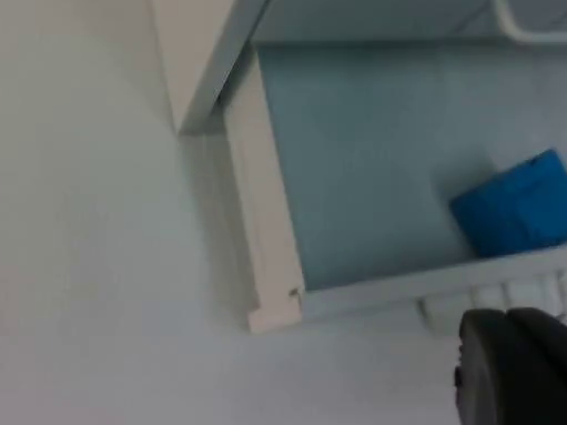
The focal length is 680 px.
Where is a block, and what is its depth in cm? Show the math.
Location: (519, 206)
Opposite edges: (501, 173), (538, 248)
Size in the image = sqrt((538 - 501)^2 + (248 - 173)^2) = 84 px
Actual size: about 4.9 cm
Distance from the camera = focal length * actual size / size in the image = 680 * 4.9 / 84 = 39.7 cm
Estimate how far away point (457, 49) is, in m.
0.498
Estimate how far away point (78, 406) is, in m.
0.342
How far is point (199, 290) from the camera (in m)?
0.384
